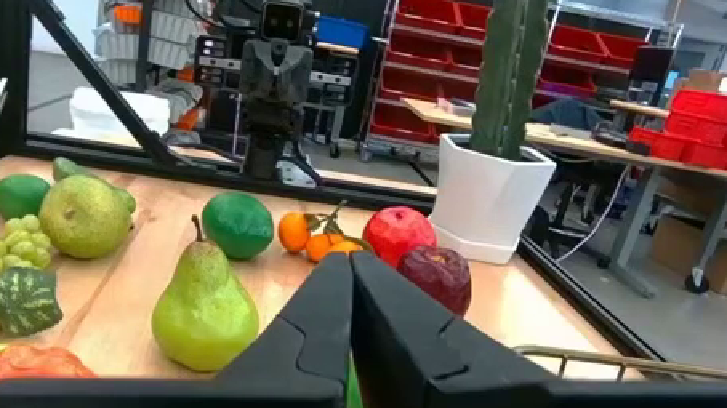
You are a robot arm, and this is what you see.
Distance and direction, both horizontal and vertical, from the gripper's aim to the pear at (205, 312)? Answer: Left: 0.071m; down: 0.150m.
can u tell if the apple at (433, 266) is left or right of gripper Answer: Right.
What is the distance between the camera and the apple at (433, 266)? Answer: 0.428m.
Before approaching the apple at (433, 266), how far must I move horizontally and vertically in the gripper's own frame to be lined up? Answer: Right: 0.103m; down: 0.160m.
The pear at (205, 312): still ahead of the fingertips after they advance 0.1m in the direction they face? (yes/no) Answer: Yes.
